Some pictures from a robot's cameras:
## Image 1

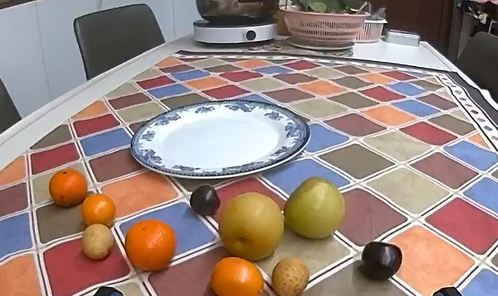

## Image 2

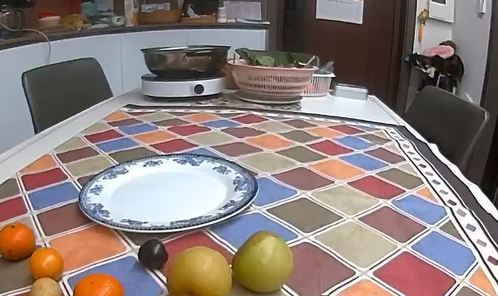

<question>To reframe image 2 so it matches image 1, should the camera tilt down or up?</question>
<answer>down</answer>
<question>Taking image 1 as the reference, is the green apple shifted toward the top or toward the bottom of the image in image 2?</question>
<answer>toward the bottom</answer>
